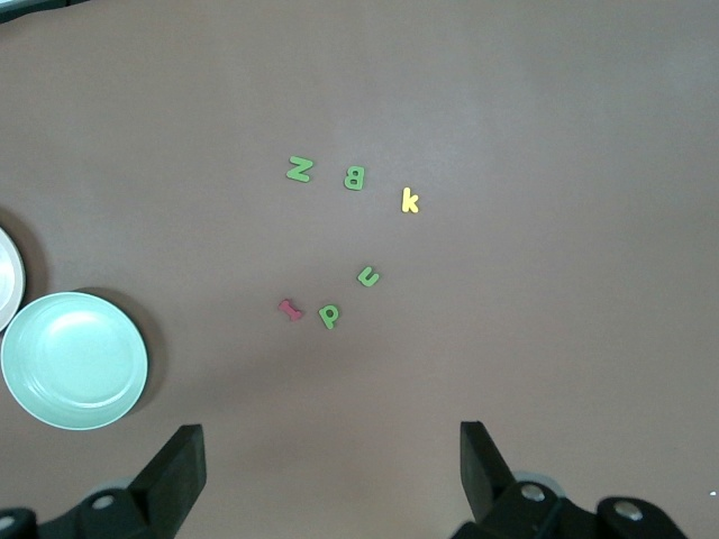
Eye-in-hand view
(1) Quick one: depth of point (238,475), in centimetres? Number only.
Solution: 65.5
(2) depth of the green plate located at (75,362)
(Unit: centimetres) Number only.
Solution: 62.0
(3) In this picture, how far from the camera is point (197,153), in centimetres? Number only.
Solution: 59.3
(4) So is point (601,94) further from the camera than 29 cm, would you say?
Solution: Yes
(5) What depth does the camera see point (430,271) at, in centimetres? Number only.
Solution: 62.3
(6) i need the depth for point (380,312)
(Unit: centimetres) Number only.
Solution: 62.8
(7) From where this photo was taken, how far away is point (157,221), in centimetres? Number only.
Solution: 60.3
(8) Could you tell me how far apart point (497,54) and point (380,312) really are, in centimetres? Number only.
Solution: 39.1
